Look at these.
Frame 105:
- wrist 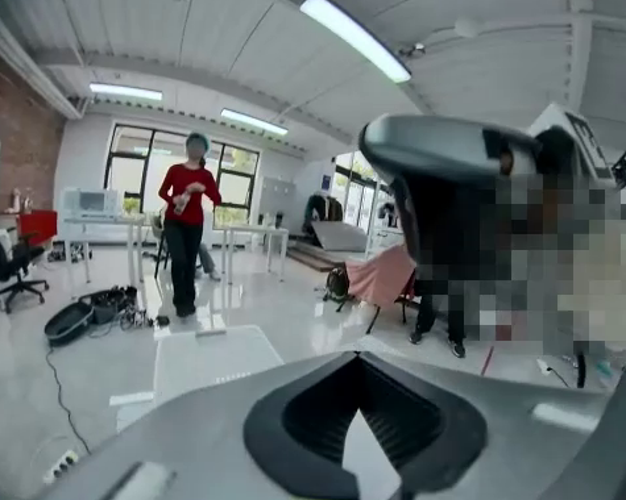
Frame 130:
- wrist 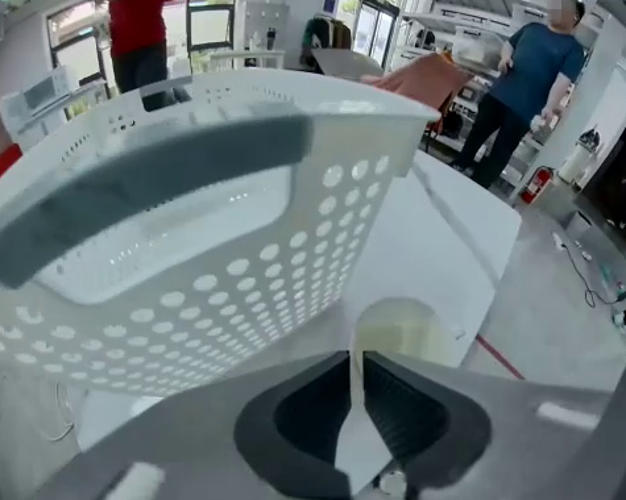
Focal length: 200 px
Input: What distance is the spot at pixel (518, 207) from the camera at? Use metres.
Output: 1.25m, roughly.
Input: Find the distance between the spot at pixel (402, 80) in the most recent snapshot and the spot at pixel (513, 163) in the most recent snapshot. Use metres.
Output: Approximately 1.74m.
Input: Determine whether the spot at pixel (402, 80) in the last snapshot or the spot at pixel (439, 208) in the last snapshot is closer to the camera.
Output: The spot at pixel (439, 208) in the last snapshot is closer.
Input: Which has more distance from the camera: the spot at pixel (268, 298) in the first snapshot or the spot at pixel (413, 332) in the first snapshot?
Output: The spot at pixel (268, 298) in the first snapshot is more distant.
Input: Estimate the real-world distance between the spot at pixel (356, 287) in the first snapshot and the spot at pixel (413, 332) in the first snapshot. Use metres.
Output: Somewhere around 0.74m.
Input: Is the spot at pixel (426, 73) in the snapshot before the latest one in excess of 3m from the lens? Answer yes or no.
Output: No
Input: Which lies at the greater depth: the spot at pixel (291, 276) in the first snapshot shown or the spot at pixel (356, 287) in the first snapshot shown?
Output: The farther one is the spot at pixel (291, 276) in the first snapshot shown.
